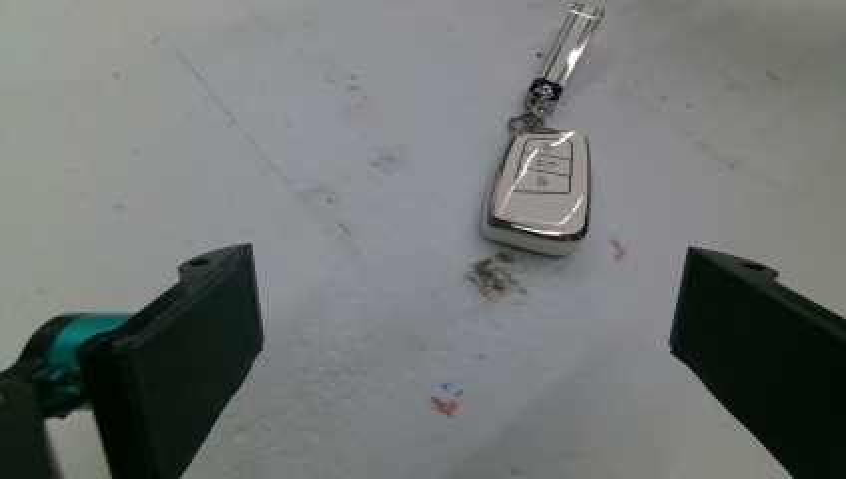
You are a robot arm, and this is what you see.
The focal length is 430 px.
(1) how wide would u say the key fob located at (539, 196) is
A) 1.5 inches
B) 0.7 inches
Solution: A
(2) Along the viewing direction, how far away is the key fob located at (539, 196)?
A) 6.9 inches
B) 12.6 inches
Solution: A
